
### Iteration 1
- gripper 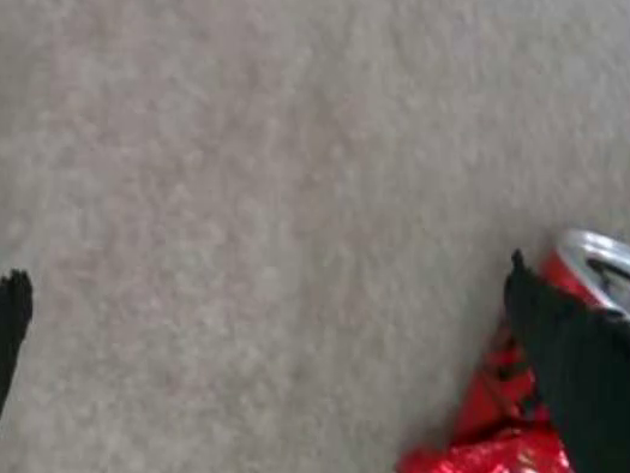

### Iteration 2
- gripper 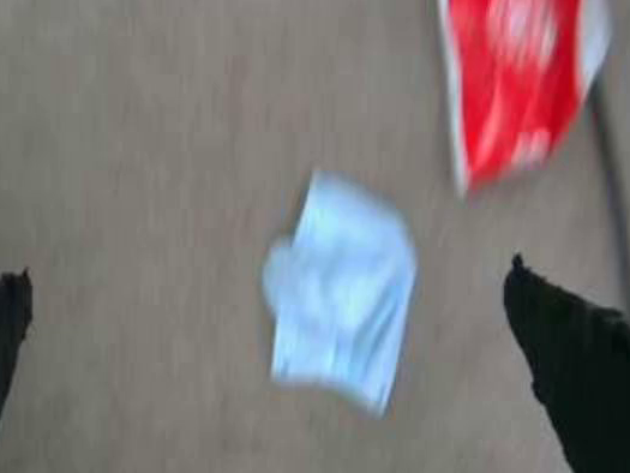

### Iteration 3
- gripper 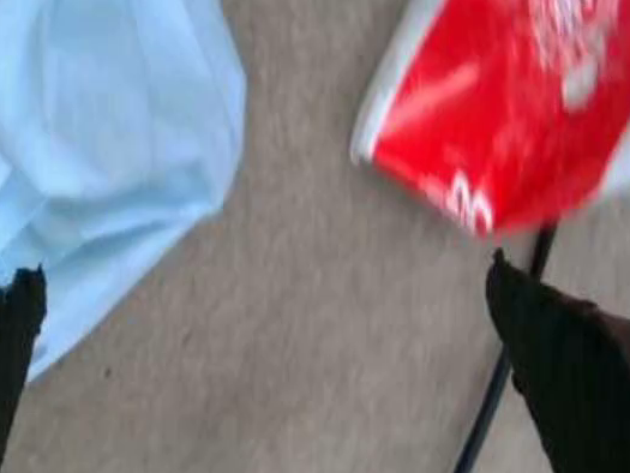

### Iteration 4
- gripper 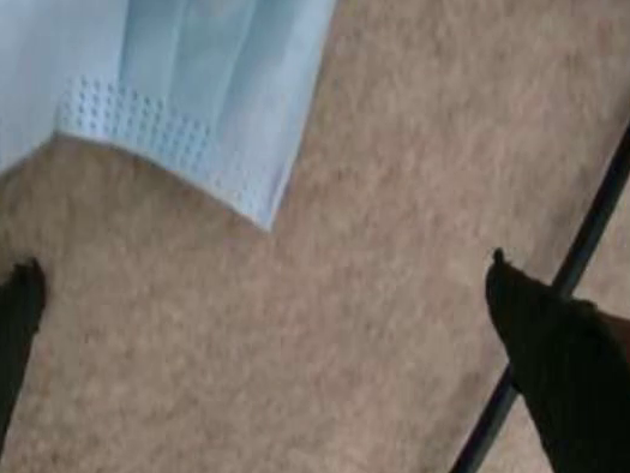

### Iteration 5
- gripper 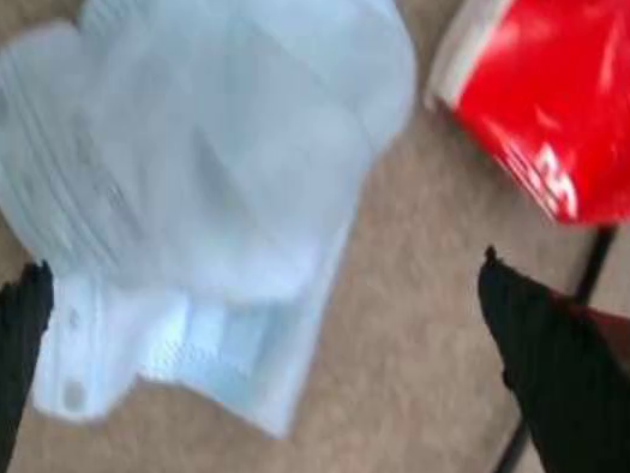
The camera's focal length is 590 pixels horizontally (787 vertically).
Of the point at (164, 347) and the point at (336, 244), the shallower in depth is the point at (164, 347).
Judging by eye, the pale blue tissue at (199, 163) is 154 mm from the camera.
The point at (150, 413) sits 160 mm from the camera.
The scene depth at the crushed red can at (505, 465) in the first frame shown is 243 mm.
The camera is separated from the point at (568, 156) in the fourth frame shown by 195 mm.
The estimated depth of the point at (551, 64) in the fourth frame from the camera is 184 mm.
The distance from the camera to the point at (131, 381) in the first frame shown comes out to 315 mm.
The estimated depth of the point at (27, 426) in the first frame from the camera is 334 mm.
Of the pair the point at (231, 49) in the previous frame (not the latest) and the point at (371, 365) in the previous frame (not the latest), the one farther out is the point at (371, 365) in the previous frame (not the latest).
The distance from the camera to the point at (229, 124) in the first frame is 289 mm.
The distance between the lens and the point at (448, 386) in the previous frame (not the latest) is 193 mm.
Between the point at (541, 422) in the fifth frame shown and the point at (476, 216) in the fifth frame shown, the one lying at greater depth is the point at (476, 216) in the fifth frame shown.
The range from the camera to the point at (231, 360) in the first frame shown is 302 mm.
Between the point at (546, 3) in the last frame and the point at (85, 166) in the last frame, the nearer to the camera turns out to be the point at (85, 166) in the last frame.
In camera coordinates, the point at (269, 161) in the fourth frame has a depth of 148 mm.
